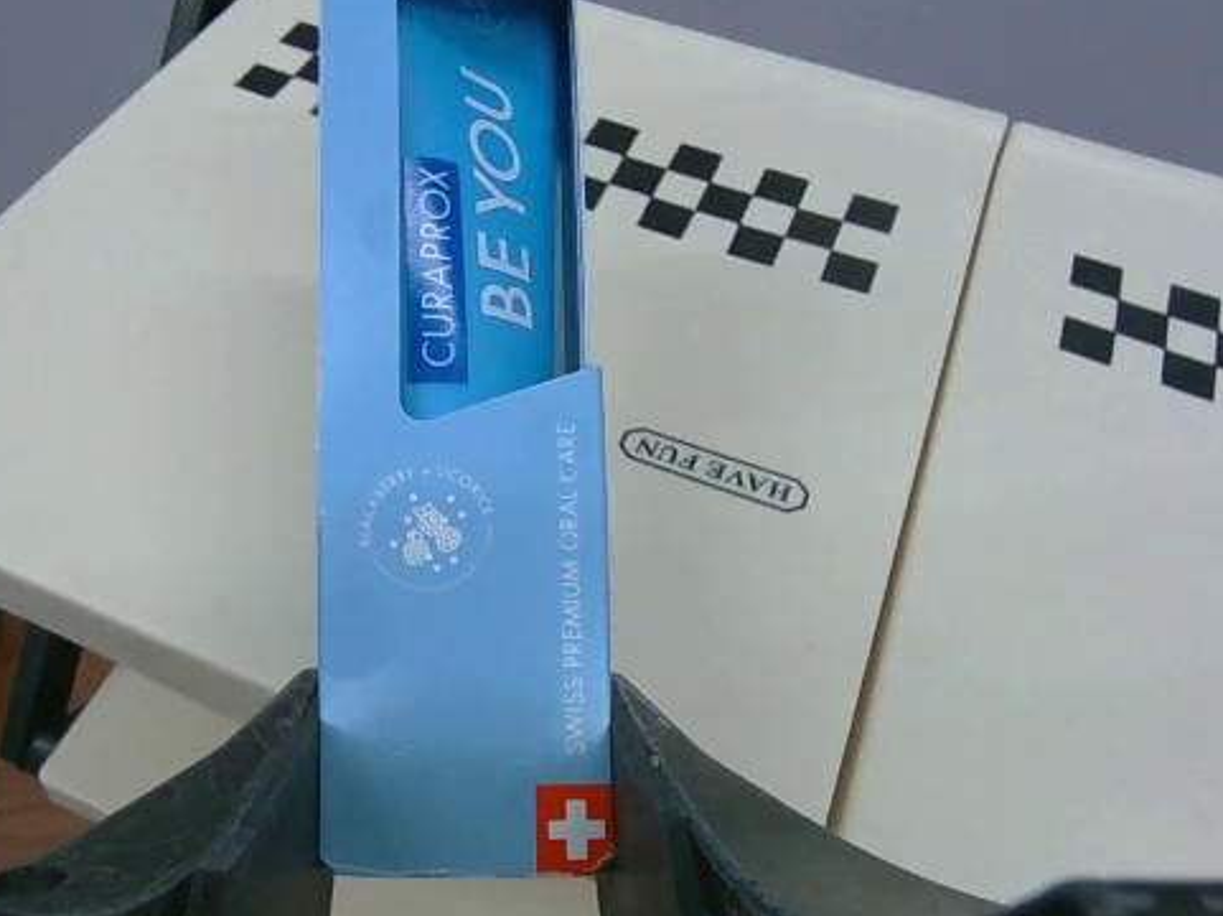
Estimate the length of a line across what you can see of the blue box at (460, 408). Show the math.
Actual size ≈ 3.6 cm
Edge pixels: (320, 410), (600, 408)
Size in pixels = sqrt((600 - 320)^2 + (410 - 408)^2) = 280 px
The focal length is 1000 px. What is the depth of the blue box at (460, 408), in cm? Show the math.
Distance from the camera = focal length * actual size / size in pixels = 1000 * 3.6 / 280 = 12.9 cm
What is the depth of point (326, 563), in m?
0.126
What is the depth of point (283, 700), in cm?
12.8
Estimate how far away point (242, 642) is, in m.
0.187
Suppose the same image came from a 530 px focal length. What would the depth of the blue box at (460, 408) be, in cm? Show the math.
Distance from the camera = focal length * actual size / size in pixels = 530 * 3.6 / 280 = 6.8 cm
